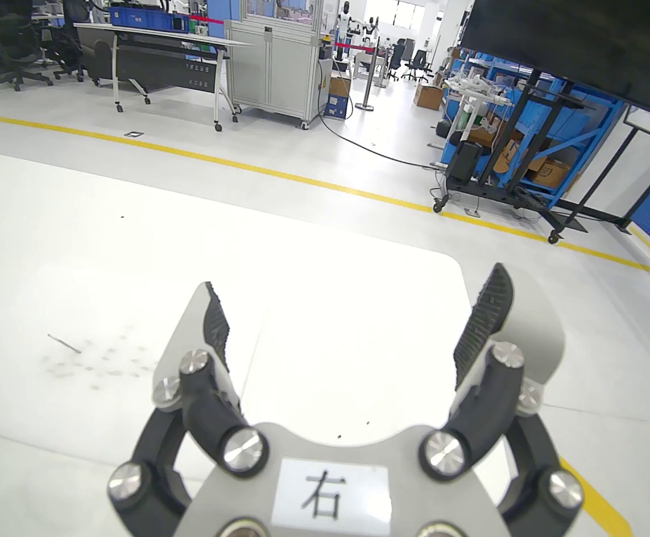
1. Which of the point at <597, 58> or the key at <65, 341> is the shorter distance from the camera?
key at <65, 341>
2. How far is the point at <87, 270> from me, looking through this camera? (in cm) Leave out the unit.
35.5
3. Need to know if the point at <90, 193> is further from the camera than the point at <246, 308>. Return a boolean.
true
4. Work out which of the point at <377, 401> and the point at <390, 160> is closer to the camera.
point at <377, 401>
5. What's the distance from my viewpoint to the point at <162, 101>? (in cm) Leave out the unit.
295.0
